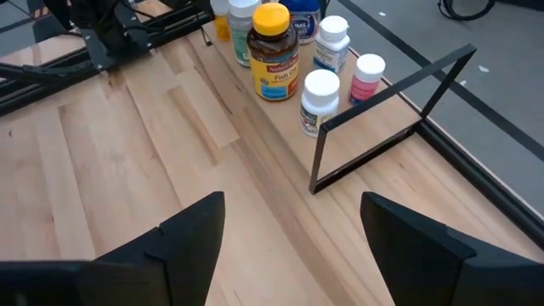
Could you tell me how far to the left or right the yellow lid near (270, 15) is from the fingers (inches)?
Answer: Left: 0.4in
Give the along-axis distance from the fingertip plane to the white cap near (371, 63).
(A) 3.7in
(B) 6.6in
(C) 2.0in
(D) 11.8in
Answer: (D) 11.8in
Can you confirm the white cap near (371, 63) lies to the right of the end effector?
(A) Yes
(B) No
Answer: (A) Yes
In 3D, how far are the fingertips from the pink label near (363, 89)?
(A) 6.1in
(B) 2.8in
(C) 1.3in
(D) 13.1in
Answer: (D) 13.1in
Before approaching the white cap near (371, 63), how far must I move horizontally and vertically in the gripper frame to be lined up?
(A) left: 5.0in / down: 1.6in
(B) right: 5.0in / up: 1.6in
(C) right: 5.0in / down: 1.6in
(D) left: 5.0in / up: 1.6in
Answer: (B) right: 5.0in / up: 1.6in
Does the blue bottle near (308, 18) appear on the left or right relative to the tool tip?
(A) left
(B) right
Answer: (B) right
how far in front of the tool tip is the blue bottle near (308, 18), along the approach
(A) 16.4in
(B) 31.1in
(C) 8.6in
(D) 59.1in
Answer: (A) 16.4in
